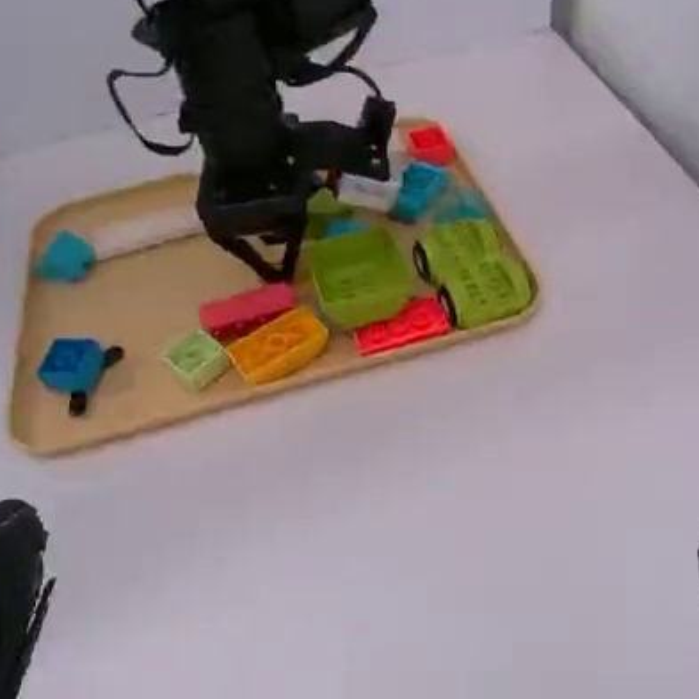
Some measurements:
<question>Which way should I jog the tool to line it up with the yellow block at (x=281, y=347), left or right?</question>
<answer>left</answer>
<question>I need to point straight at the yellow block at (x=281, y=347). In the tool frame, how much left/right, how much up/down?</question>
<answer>6.3 cm left; 17.2 cm down</answer>
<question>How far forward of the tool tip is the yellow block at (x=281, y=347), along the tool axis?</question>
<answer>33.1 cm</answer>
